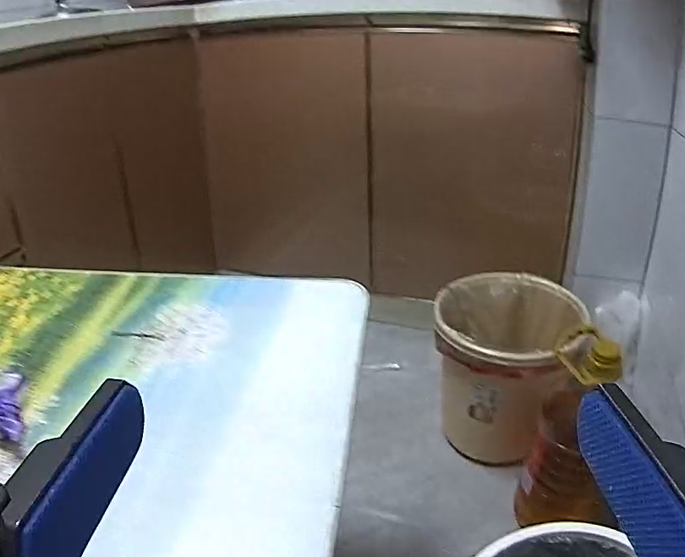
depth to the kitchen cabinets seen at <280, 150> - 121.5 centimetres
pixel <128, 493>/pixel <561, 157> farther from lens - pixel <561, 157>
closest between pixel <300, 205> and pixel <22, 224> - pixel <22, 224>
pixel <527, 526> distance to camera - 75.4 centimetres
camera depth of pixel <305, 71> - 110.5 centimetres
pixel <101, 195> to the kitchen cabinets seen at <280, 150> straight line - 43.9 centimetres
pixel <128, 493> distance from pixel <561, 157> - 98.6 centimetres
